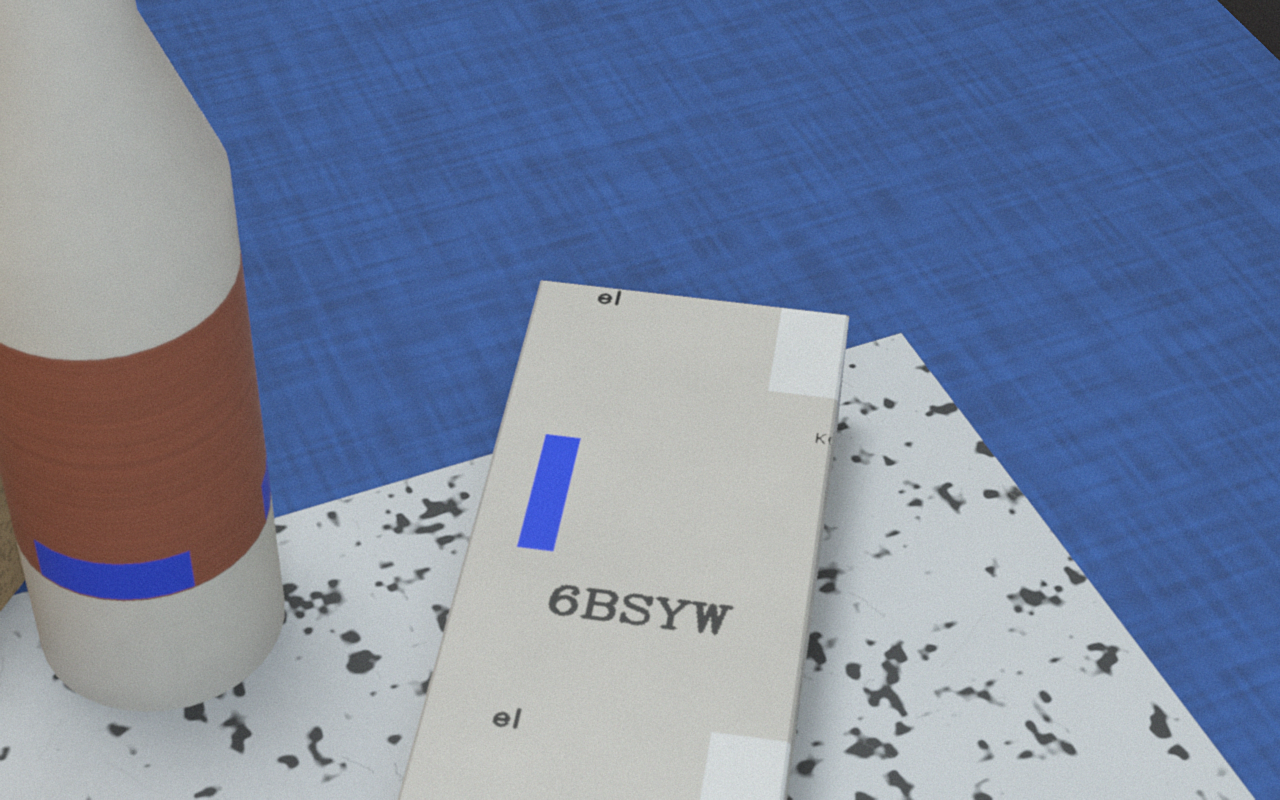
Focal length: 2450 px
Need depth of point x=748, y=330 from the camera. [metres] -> It's about 0.628 m away.
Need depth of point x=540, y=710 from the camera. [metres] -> It's about 0.538 m away.
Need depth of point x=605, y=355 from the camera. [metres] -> It's about 0.620 m away.
